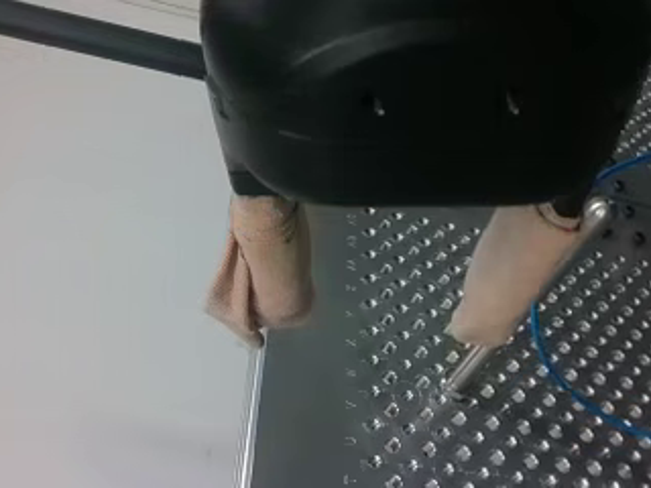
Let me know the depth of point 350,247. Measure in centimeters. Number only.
40.8
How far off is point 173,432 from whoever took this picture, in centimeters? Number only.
30.5
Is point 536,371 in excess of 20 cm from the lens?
Yes.
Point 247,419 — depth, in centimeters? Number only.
31.8
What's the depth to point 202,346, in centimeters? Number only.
34.0
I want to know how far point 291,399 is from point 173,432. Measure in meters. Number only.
0.062
